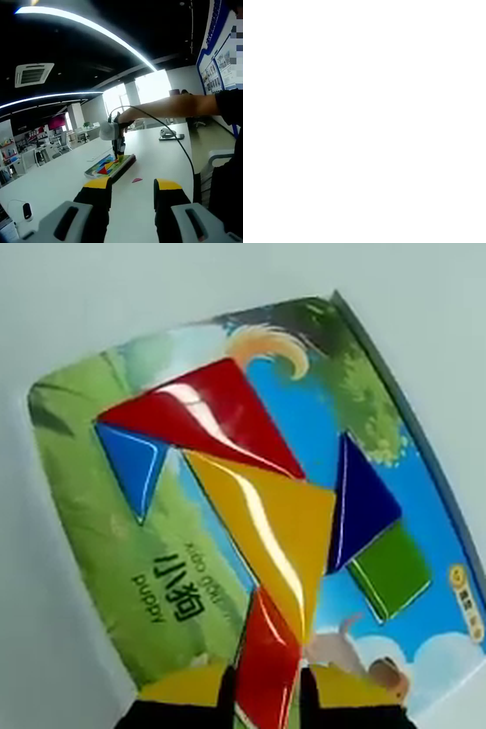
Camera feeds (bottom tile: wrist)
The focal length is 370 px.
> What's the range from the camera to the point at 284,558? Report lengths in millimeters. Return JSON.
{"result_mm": 133}
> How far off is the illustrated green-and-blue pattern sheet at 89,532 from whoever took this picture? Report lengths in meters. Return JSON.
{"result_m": 0.123}
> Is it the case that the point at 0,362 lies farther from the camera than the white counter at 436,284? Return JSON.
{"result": false}
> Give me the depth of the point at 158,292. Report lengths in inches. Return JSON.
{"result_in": 6.8}
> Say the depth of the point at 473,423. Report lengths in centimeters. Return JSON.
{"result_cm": 19.8}
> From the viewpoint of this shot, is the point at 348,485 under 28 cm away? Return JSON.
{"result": true}
